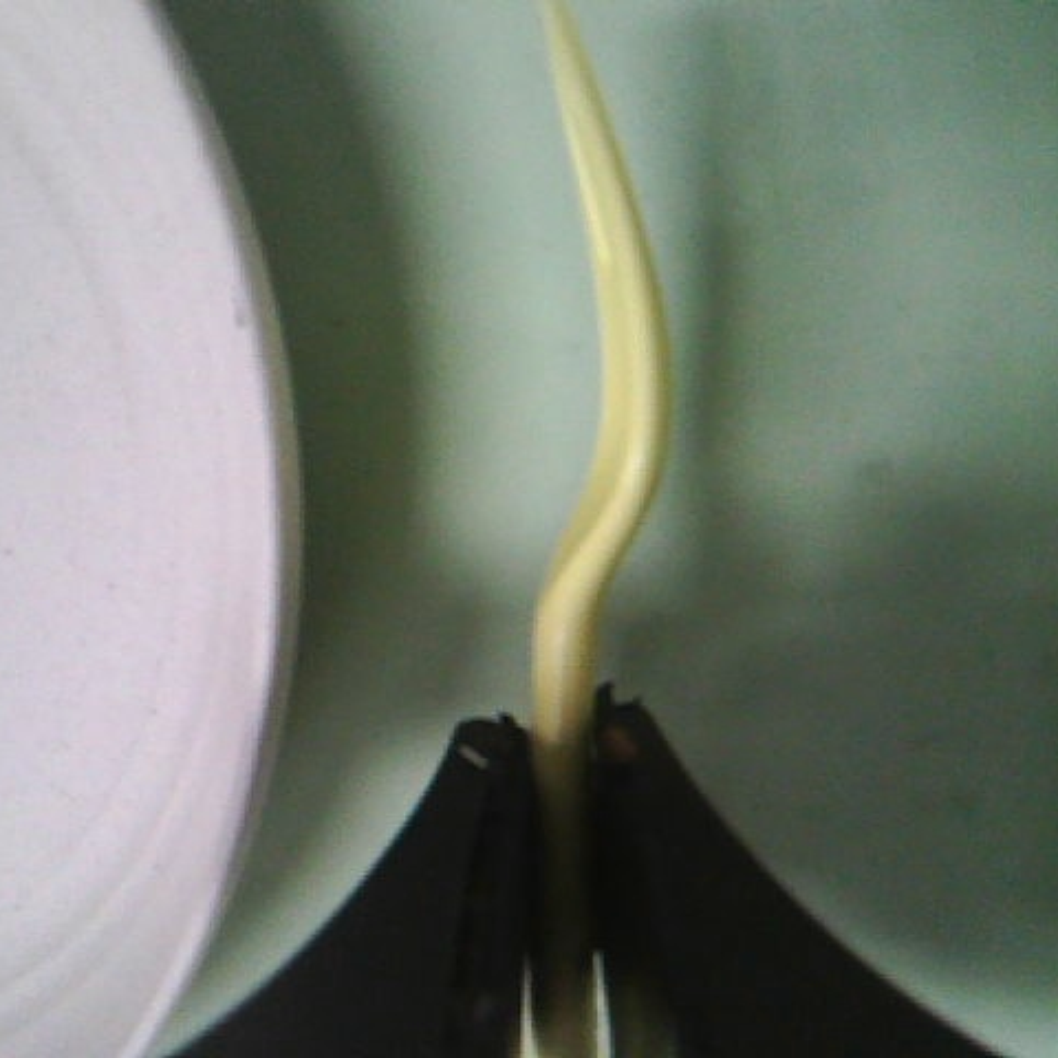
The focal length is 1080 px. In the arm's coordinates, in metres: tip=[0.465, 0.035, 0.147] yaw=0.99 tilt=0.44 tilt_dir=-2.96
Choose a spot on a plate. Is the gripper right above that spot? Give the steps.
Plate: pixel (67, 483)
Going straight down, the gripper lands at: (618, 745)
Gap right in the picture ≈ -0.079 m
Gap up in the picture ≈ 0.035 m
Picture right, in the arm's axes = (cos(yaw), sin(yaw)) = (cos(0.99), sin(0.99)) = (0.549, 0.836)
Picture up, in the arm's axes = (-sin(yaw), cos(yaw)) = (-0.836, 0.549)
Move = gap right * picture right + gap up * picture up = -0.079 * (0.549, 0.836) + 0.035 * (-0.836, 0.549) = (-0.073, -0.047) m
New position = tip + move = (0.465, 0.035) + (-0.073, -0.047) = (0.392, -0.012) m
Distance to move = sqrt((-0.073)^2 + (-0.047)^2) = 0.087 m
Lined up (within 0.02 m)? 0.087 >= 0.02, so no
